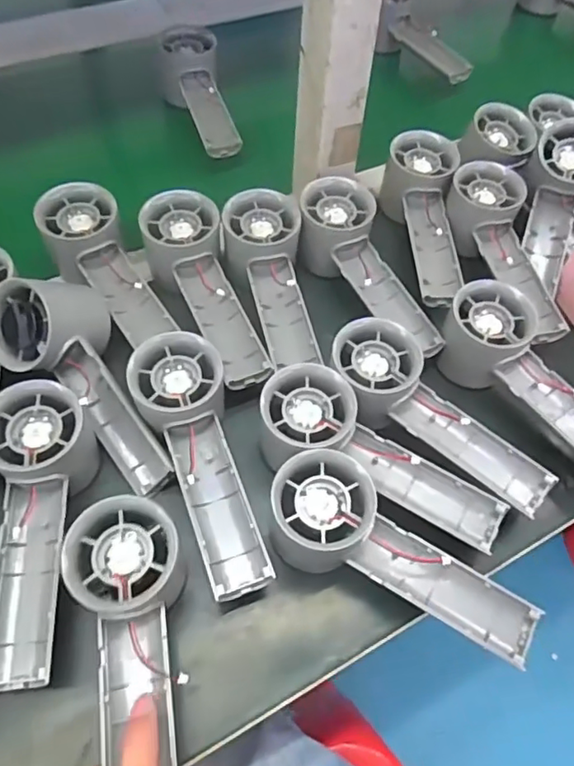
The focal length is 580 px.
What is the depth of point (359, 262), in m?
0.41
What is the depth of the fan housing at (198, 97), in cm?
55.1
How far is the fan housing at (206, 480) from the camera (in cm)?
33.8
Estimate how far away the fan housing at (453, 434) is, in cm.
37.0
